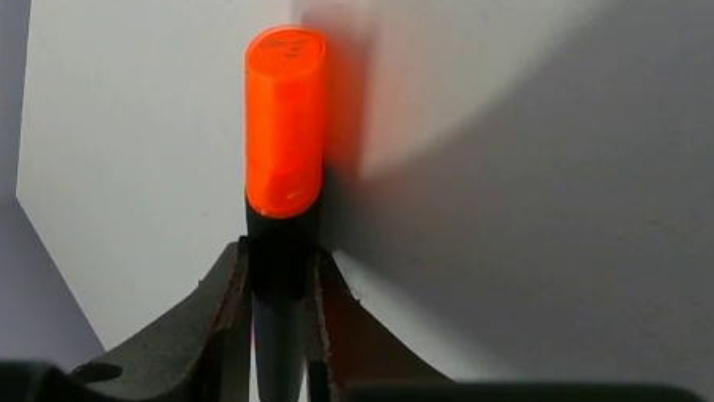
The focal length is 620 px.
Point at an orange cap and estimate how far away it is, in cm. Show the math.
Position in the image: (286, 57)
Endpoints: (286, 27), (286, 216)
Size in the image = 216 - 27 = 189 px
Physical size ≈ 3.9 cm
Depth = focal length · physical size / size in the image = 620 · 3.9 / 189 = 12.8 cm
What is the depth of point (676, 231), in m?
0.09
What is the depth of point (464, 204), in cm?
12.1
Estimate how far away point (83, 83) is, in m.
0.23
